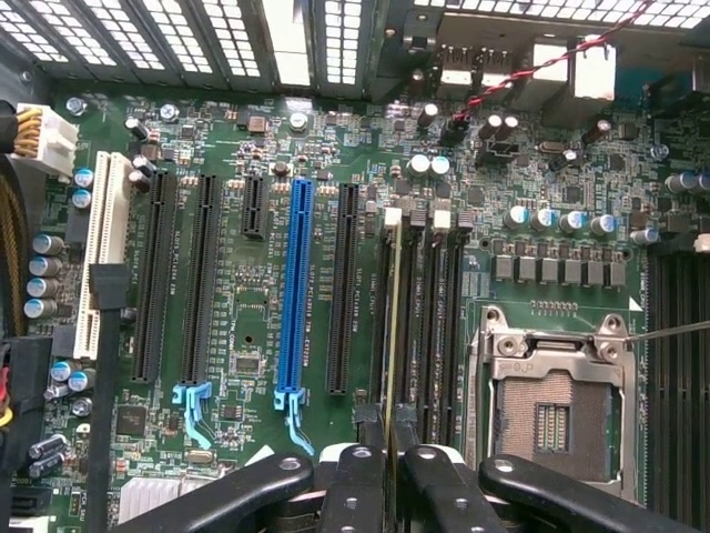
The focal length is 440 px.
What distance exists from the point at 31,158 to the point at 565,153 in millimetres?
222

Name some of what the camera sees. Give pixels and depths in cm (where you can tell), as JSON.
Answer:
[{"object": "ram", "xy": [391, 323]}, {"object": "motherboard", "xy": [245, 323], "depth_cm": 19.2}, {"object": "processor socket", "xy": [551, 399], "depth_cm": 19.1}, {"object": "white latch", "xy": [394, 218], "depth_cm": 17.9}]

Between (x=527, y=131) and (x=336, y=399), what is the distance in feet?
0.497

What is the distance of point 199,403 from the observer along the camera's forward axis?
18.6 centimetres

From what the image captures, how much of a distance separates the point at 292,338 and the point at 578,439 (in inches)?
5.23

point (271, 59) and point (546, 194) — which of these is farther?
point (546, 194)

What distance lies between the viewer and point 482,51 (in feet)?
0.625

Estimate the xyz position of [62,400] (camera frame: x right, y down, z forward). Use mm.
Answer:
(-125, 55, 186)

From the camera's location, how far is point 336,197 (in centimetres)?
19.9

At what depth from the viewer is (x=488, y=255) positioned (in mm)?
198

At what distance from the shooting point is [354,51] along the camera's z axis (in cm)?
16.5

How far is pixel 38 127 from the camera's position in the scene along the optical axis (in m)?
0.172

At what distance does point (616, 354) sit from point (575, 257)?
0.047 metres

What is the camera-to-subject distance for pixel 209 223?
0.189 m

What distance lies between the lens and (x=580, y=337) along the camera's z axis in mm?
193

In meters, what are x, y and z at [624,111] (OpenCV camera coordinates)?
(0.130, -0.077, 0.208)

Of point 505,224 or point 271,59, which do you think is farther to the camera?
point 505,224
